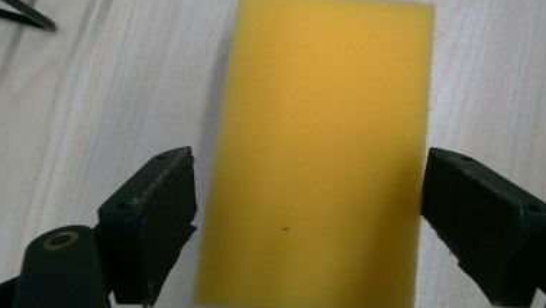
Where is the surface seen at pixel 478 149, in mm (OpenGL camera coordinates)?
(91, 2, -135)

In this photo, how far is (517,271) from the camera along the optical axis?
2.62 inches

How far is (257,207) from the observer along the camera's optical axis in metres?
0.102

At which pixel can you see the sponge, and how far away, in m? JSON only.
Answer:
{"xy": [322, 154], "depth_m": 0.104}

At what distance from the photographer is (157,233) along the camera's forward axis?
73mm

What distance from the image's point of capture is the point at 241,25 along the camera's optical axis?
0.110 m

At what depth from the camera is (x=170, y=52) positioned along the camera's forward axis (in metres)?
0.144

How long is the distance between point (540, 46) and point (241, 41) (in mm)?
138

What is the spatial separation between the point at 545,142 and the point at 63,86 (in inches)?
8.56

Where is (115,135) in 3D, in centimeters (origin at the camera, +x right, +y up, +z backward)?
(-7.0, 0.8, -14.1)

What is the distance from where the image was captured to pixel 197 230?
12.8 centimetres

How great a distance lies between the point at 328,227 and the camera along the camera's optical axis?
0.331 feet

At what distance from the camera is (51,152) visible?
0.461 feet

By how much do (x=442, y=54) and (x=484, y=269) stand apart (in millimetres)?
103

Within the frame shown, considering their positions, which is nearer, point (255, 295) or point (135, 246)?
point (135, 246)

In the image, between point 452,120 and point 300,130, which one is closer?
point 300,130

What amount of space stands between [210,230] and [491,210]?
7.8 centimetres

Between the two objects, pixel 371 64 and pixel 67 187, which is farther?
pixel 67 187
